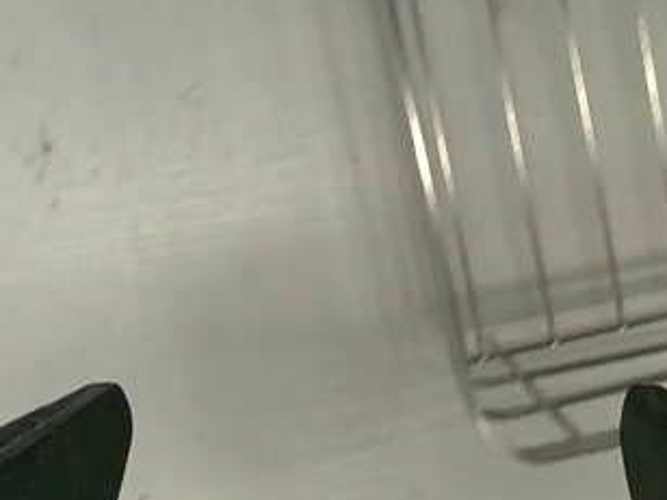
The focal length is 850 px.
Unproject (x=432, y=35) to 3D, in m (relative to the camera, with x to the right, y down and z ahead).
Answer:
(0.041, -0.087, 0.348)

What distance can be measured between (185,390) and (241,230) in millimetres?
69

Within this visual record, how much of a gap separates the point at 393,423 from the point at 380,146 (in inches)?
4.54

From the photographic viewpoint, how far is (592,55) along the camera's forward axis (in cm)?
35.3

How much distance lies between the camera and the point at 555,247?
0.35 m

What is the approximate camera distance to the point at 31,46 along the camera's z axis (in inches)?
13.37

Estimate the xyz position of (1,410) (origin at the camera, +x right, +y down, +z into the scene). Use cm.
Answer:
(-13.1, 6.4, 34.2)

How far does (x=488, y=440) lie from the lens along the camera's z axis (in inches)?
13.99

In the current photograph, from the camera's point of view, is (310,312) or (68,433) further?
(310,312)

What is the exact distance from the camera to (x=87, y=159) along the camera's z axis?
1.122 ft

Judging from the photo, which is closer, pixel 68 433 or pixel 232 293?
pixel 68 433

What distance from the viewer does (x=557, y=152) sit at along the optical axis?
0.35 metres

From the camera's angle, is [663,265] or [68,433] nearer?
[68,433]

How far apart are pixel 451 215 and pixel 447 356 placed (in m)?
0.06

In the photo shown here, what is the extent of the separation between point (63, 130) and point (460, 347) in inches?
7.11

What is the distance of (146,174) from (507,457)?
19.1 cm

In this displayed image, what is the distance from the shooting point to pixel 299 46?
346 mm

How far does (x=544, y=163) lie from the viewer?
0.35 metres

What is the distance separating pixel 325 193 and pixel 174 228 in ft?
0.20

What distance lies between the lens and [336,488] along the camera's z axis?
351 mm

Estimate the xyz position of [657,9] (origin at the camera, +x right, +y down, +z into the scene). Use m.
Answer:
(0.137, -0.102, 0.354)
